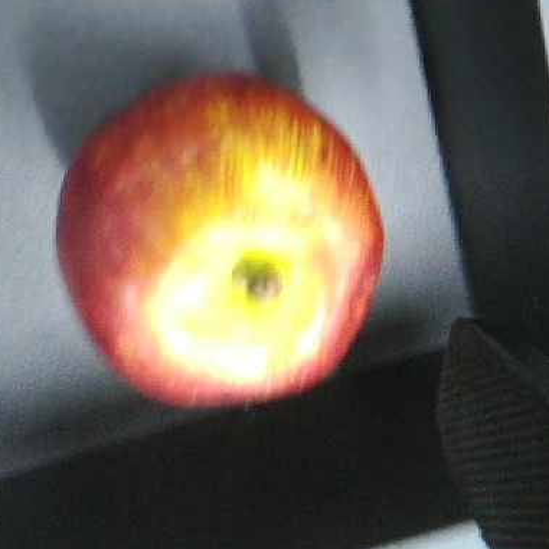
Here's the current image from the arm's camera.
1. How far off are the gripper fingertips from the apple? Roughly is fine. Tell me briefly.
About 0.03 m.
